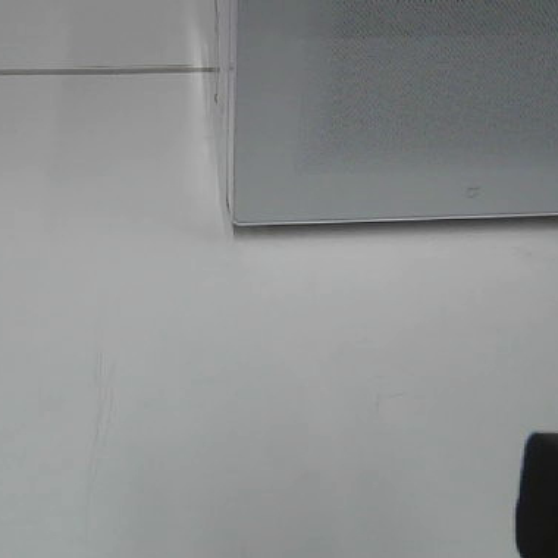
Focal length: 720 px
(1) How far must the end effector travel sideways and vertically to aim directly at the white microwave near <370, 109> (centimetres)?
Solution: 9.0 right / 3.5 up
